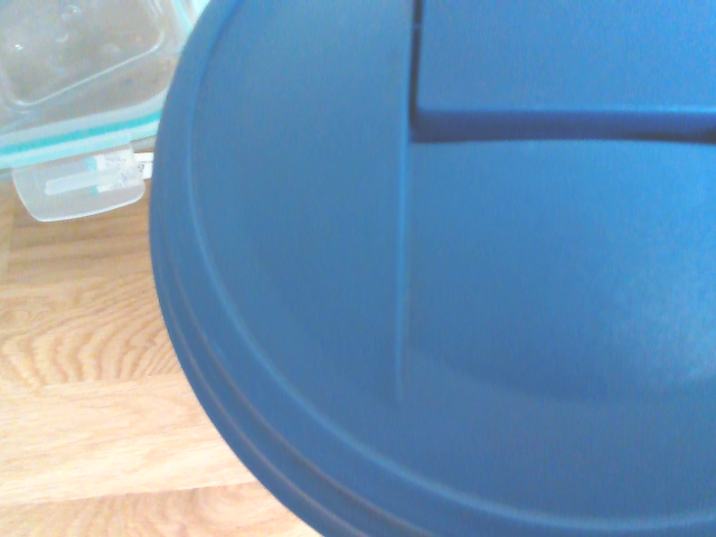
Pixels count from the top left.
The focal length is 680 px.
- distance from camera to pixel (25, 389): 31 centimeters
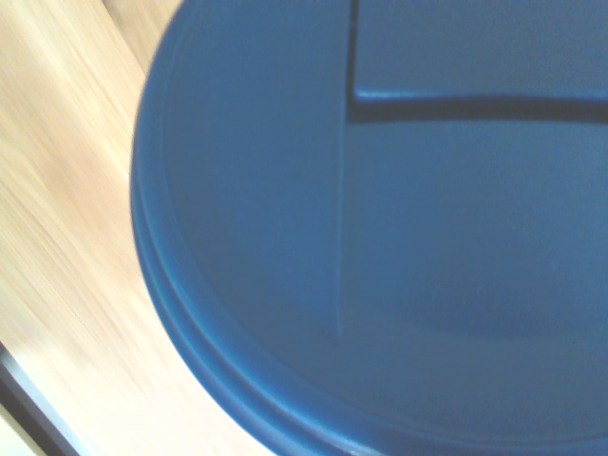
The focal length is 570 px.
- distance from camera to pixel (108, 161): 41 centimeters
